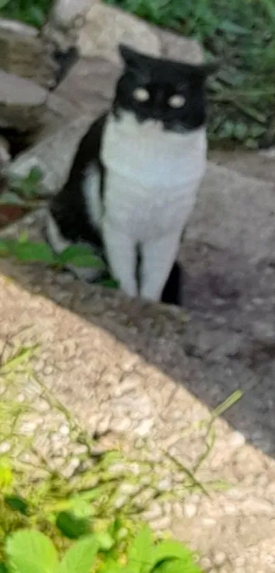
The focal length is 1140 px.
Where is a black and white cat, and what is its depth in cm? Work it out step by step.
Position in the image: (138, 177)
Edges: (122, 289), (165, 60)
Size in the image = sqrt((165 - 122)^2 + (289 - 60)^2) = 233 px
Physical size: about 31.0 cm
Depth = focal length * physical size / size in the image = 1140 * 31.0 / 233 = 151.7 cm
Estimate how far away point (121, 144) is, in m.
1.48
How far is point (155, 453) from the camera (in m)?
1.24
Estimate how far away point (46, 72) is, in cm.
221.0
